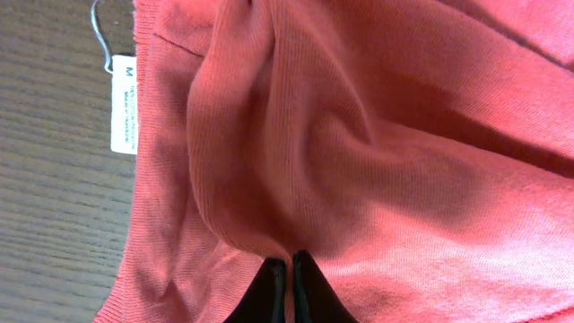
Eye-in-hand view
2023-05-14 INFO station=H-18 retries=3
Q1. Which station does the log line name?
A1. Station H-18

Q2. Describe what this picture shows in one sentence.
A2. A black gripper is at a rumpled piece of coral-pink fabric lying on a dark wood-grain surface, with a small white tag on a string beside it.

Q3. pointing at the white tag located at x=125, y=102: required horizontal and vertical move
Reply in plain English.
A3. The lateral and vertical move bringing the gripper in line with the white tag located at x=125, y=102 is 53 millimeters left and 48 millimeters up.

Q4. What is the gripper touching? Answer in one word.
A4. Fabric

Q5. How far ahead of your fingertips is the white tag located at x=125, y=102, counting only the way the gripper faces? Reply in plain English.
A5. Along where the gripper points, the separation between its tips and the white tag located at x=125, y=102 is 23 millimeters.

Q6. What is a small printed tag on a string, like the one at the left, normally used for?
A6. It gives details about an item, such as its size or brand.

